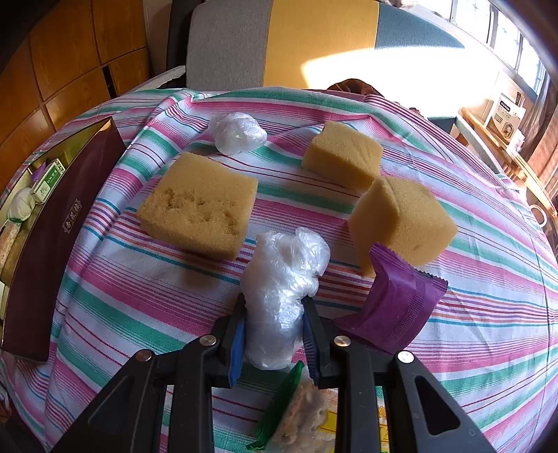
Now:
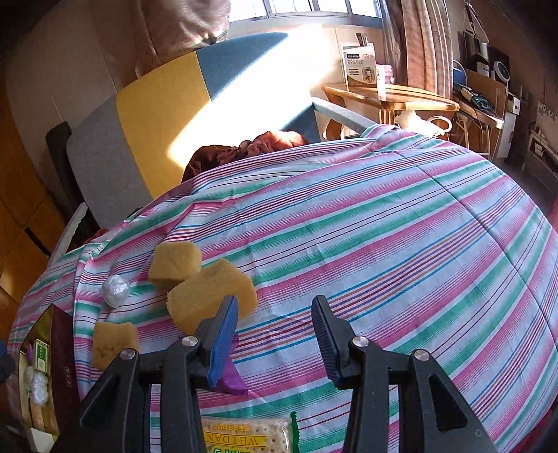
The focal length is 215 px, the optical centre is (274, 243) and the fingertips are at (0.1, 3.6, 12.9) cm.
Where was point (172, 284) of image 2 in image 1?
[342, 174]
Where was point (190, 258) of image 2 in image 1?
[380, 160]
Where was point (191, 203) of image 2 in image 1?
[366, 113]
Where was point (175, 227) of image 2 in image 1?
[344, 121]
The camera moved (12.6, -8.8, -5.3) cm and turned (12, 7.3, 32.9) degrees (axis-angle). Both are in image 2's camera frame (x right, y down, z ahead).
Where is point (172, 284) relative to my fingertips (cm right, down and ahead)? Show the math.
Match in image 1: (342, 174)
Lens distortion: too large to triangulate
Depth ≈ 23.1 cm
Right of the camera ≈ -12.1 cm
Down from the camera ≈ 4.8 cm
Offset = (right, down, depth) − fingertips = (-12.1, 4.8, 23.1) − (0.1, 3.6, 12.9) = (-12.2, 1.2, 10.2) cm
Would the fingertips close on that exact spot? no
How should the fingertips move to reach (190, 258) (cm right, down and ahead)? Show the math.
Match in image 1: (380, 160)
Lens distortion: too large to triangulate
Depth ≈ 24.0 cm
Right of the camera ≈ -9.9 cm
Down from the camera ≈ 1.7 cm
Offset = (right, down, depth) − fingertips = (-9.9, 1.7, 24.0) − (0.1, 3.6, 12.9) = (-10.0, -1.9, 11.1) cm
Would the fingertips close on that exact spot? no
